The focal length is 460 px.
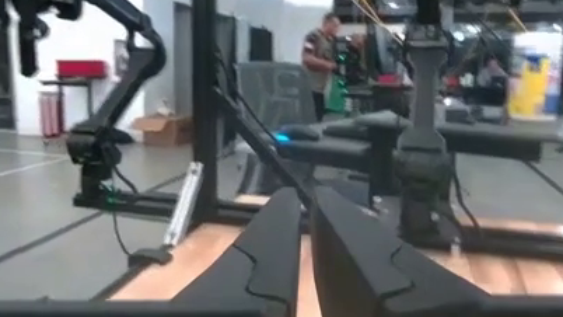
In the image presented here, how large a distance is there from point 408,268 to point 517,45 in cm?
122.3

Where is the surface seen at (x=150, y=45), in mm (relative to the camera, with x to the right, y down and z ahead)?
(-297, -255, 1003)

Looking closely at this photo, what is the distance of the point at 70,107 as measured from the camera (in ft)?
19.665

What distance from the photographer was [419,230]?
723 mm

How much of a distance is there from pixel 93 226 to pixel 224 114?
107.00 inches

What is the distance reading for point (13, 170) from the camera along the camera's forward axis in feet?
14.882

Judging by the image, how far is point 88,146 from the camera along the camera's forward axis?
83.6cm

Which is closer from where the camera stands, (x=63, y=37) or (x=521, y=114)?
(x=521, y=114)

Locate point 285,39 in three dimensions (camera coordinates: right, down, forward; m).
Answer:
(0.038, -1.502, 5.687)

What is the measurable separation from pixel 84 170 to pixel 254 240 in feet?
2.862

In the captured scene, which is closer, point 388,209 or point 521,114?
point 388,209

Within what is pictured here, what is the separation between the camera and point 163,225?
31.45 inches

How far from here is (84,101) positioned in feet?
19.539

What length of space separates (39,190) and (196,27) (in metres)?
3.752

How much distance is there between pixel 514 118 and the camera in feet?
3.715

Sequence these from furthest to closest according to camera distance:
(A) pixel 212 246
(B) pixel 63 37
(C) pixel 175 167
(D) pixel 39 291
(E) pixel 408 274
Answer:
(B) pixel 63 37 → (C) pixel 175 167 → (D) pixel 39 291 → (A) pixel 212 246 → (E) pixel 408 274

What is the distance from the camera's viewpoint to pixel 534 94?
1120mm

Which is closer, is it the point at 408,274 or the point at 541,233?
the point at 408,274

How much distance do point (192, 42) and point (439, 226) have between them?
1.622 ft

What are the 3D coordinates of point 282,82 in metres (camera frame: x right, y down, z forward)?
(0.001, -0.350, 2.065)

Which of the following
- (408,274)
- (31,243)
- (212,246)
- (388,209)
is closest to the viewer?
(408,274)

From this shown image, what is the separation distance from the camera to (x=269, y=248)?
73 millimetres

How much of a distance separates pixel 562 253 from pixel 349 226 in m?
0.728
